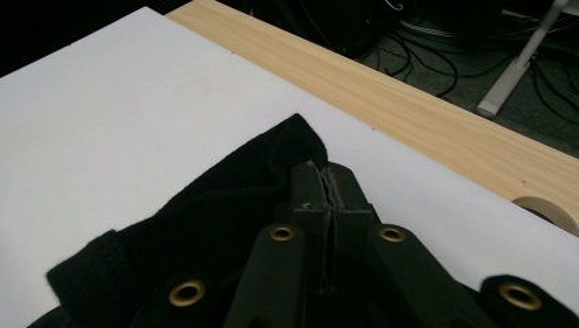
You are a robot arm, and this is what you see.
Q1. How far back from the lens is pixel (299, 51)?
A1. 38.7 cm

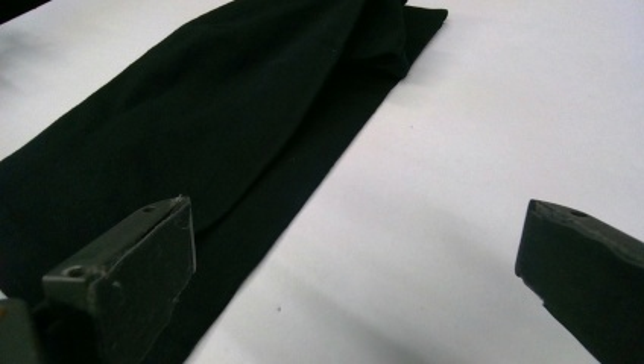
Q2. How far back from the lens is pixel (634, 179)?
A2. 16.1 cm

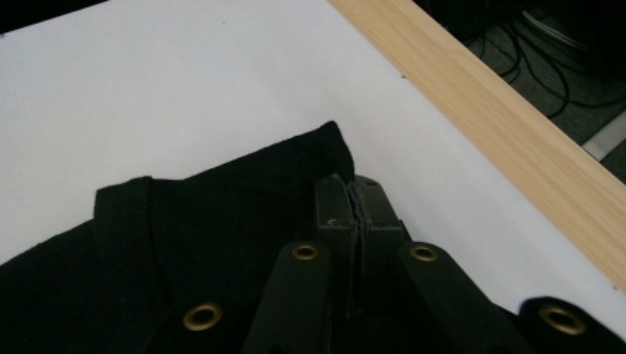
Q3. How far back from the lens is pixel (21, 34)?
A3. 25.1 cm

